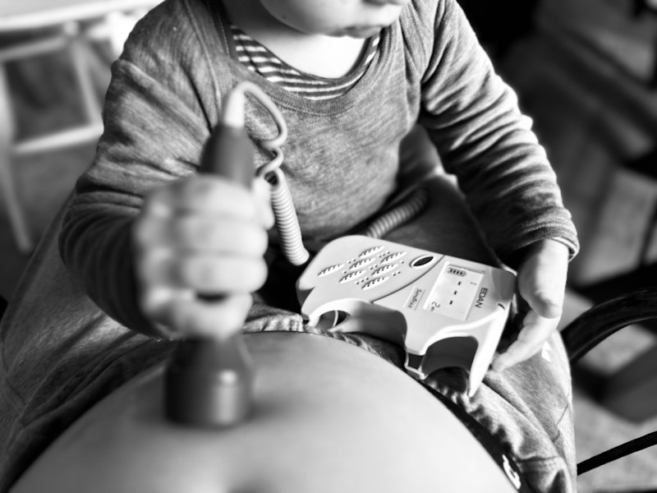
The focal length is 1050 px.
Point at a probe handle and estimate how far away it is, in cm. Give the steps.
Location: (213, 360)
Edge pixels: (206, 424), (231, 126)
Size in the image = sqrt((231 - 206)**2 + (424 - 126)**2) = 299 px
Physical size ~ 13.0 cm
Distance = focal length * physical size / size in the image = 1050 * 13.0 / 299 = 45.7 cm
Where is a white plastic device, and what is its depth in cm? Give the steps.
Location: (410, 301)
Edge pixels: (303, 272), (502, 328)
Size in the image = sqrt((502 - 303)**2 + (328 - 272)**2) = 207 px
Physical size ~ 12.5 cm
Distance = focal length * physical size / size in the image = 1050 * 12.5 / 207 = 63.4 cm
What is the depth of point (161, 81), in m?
0.608
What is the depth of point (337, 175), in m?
0.719
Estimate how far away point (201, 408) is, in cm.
45.4
